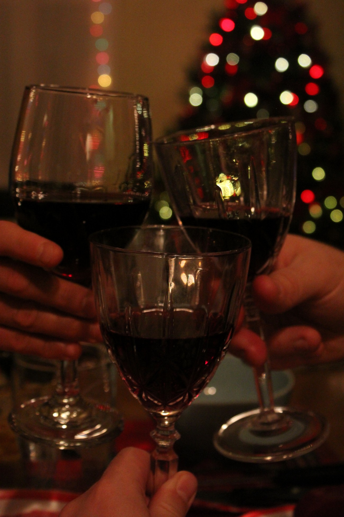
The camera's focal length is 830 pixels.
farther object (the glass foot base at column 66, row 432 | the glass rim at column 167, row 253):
glass foot base
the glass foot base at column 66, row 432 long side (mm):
65
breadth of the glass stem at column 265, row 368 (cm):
1.1
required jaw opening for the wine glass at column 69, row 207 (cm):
6.7
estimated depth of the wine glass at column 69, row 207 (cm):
43.8
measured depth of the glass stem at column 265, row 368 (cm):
49.4
